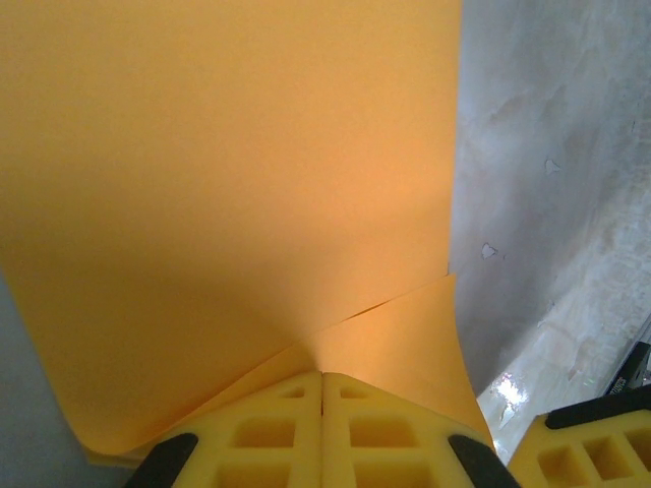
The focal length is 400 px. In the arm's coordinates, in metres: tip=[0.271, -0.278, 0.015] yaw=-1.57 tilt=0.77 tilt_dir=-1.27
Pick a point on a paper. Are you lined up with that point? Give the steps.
Paper: at (227, 170)
Spot straight below the gripper: (315, 389)
Error right in the picture ≈ -0.021 m
Error up in the picture ≈ 0.052 m
Picture right, in the arm's axes = (cos(yaw), sin(yaw)) = (cos(-1.57), sin(-1.57)) = (0.001, -1.000)
Picture up, in the arm's axes = (-sin(yaw), cos(yaw)) = (1.000, 0.001)
Move = error right × picture right + error up × picture up = -0.021 × (0.001, -1.000) + 0.052 × (1.000, 0.001) = (0.052, 0.021) m
New position = tip + move = (0.271, -0.278) + (0.052, 0.021) = (0.323, -0.257) m
Length of the move = √(0.052² + 0.021²) = 0.056 m
Lined up (within 0.02 m)? 0.056 ≥ 0.02, so no
